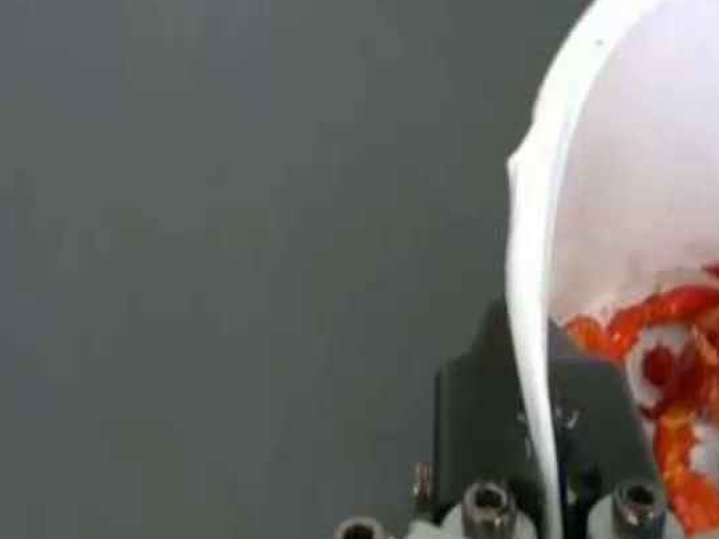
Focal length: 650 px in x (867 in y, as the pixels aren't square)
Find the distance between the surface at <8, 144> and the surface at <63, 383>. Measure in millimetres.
Somewhere around 96 millimeters.
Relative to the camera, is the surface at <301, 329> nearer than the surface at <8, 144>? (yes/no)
yes
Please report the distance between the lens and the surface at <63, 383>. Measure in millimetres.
I'd estimate 234 millimeters.
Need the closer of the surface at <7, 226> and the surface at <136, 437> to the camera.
The surface at <136, 437>, by the look of it.
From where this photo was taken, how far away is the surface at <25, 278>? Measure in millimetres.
About 256 millimeters.
